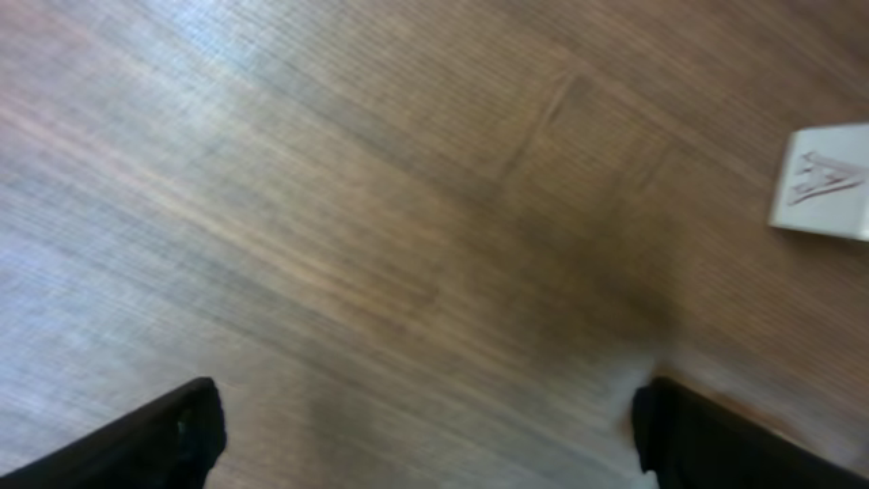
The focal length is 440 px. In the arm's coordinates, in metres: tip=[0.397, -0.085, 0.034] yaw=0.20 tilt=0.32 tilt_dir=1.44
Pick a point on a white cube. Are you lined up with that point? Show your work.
White cube: pixel (822, 196)
Going straight down, the gripper lands at: (416, 332)
Gap right in the image ~ 0.115 m
Gap up in the image ~ 0.044 m
Image right, in the arm's axes = (cos(yaw), sin(yaw)) = (cos(0.20), sin(0.20)) = (0.980, 0.199)
Image up, in the arm's axes = (-sin(yaw), cos(yaw)) = (-0.199, 0.980)
Move = gap right * image right + gap up * image up = 0.115 * (0.980, 0.199) + 0.044 * (-0.199, 0.980) = (0.104, 0.066) m
New position = tip + move = (0.397, -0.085) + (0.104, 0.066) = (0.501, -0.019) m
Distance to move = sqrt(0.104**2 + 0.066**2) = 0.123 m
Lined up (within 0.02 m)? 0.123 >= 0.02, so no
